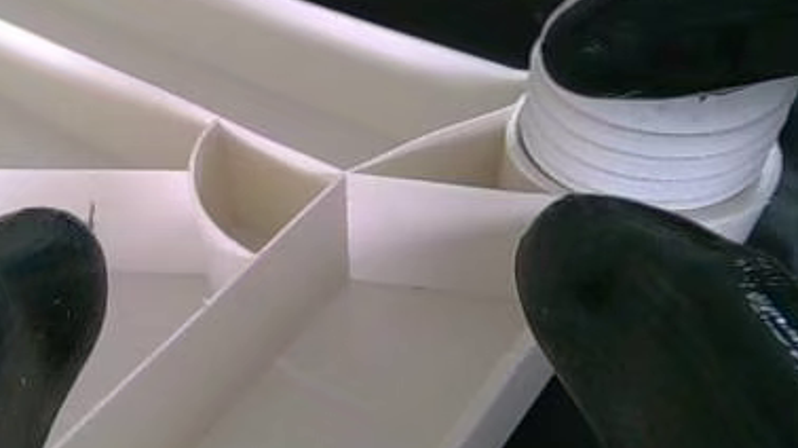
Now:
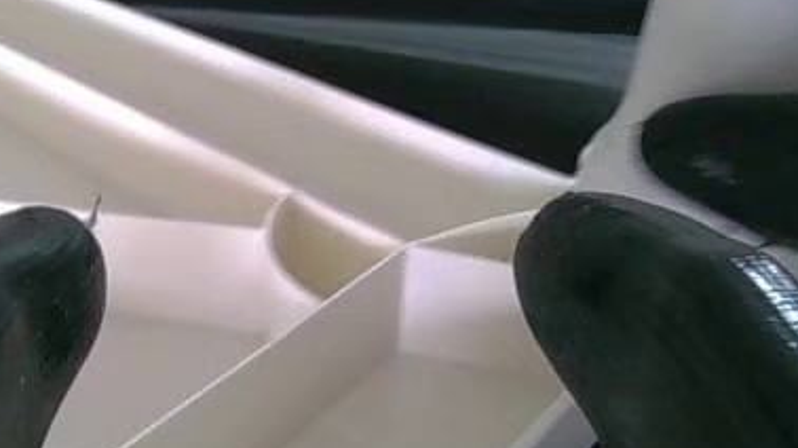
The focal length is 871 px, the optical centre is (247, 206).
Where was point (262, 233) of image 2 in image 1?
[189, 173]
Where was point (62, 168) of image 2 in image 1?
out of view
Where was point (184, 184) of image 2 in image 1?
[104, 110]
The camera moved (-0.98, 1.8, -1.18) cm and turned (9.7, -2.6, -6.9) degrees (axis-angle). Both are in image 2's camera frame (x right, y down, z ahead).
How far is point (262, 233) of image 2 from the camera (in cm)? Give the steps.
Match in image 1: (189, 173)
Lens distortion: small
With the camera's turn undone = (189, 173) rotated by (-9.7, 2.6, 6.9) degrees = (224, 316)
Shift in y = 316 − 233 = 83 px
Pixels from centre = 316 − 206 = 110 px
Depth = (focal length × move down − pixels from centre × move ahead) ÷ shift = (871 × 1.8 − 110 × (-1.18)) ÷ 83 = (1567.8 − (-129.8)) ÷ 83 = 1697.6 ÷ 83 = 20.5 cm
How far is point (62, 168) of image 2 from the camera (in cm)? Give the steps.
Match in image 1: out of view, so can't triangulate
Estimated depth ≈ 30.2 cm
